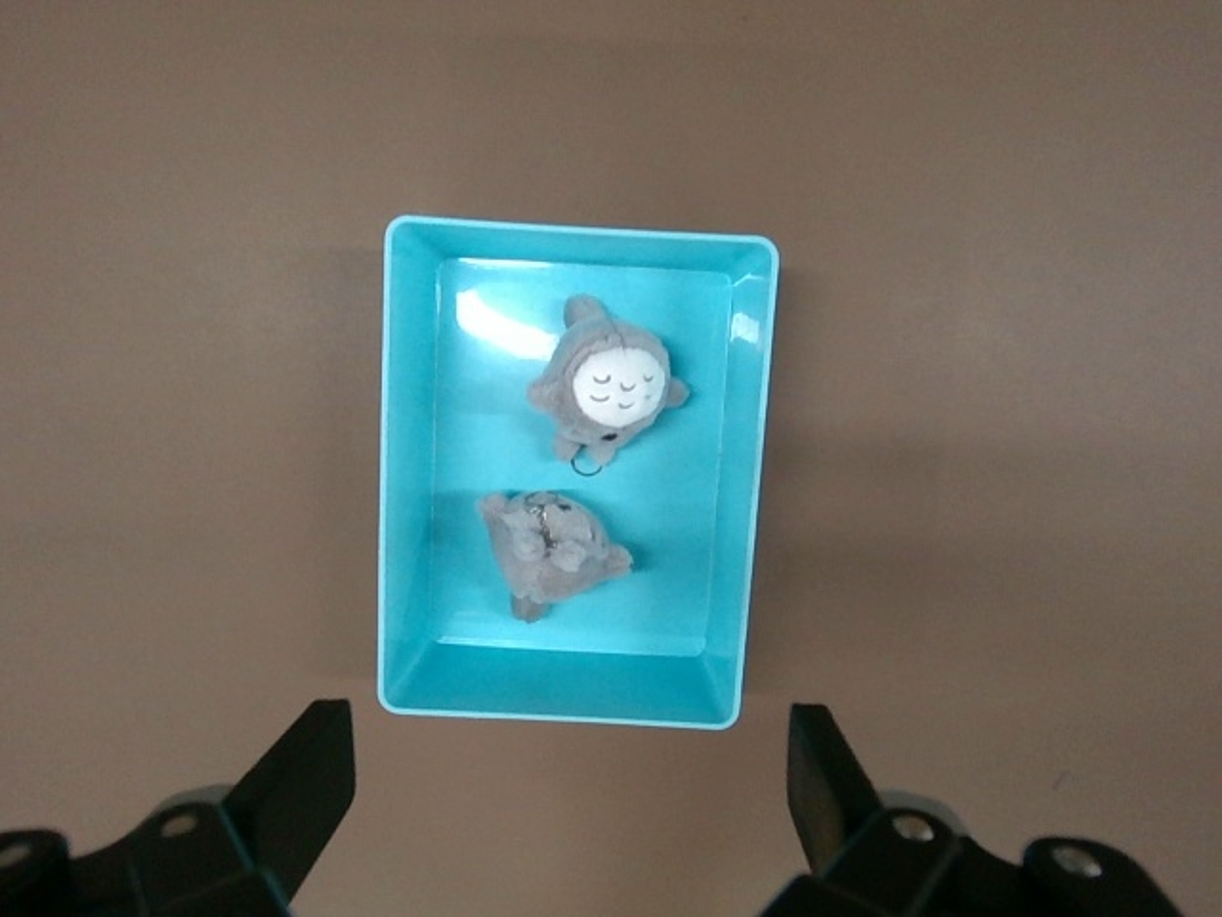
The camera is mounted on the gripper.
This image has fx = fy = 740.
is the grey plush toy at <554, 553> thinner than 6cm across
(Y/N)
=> N
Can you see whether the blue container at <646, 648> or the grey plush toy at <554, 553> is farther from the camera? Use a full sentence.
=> As for the blue container at <646, 648> and the grey plush toy at <554, 553>, the farther away is the blue container.
